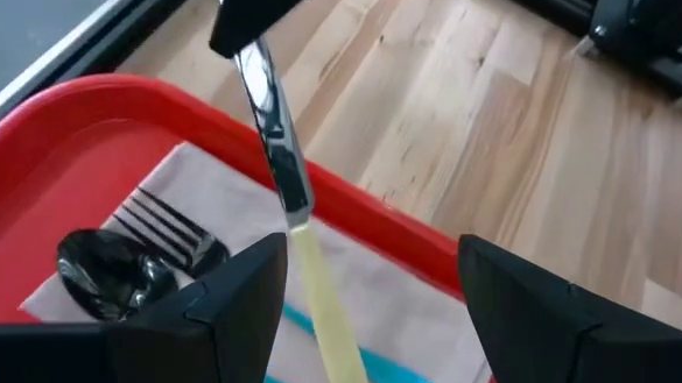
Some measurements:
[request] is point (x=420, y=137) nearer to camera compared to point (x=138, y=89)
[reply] No
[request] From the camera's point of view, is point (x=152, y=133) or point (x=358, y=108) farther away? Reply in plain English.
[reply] Depth comparison of point (x=358, y=108) and point (x=152, y=133): the farther is point (x=358, y=108).
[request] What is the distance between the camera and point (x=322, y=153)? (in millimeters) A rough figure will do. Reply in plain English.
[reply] The picture puts point (x=322, y=153) at a depth of 268 millimeters.
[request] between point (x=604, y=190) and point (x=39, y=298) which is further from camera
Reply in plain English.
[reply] Looking at point (x=604, y=190) and point (x=39, y=298), the one further back is point (x=604, y=190).
